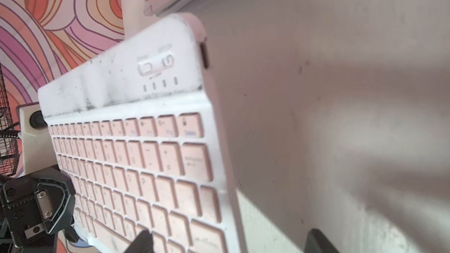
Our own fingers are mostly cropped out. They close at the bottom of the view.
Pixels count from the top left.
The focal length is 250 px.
The side-to-side move that centers the gripper on the white keyboard @ <140, 152> is 5 cm to the left.
To be level with the white keyboard @ <140, 152>, the gripper must still advance 4 cm.
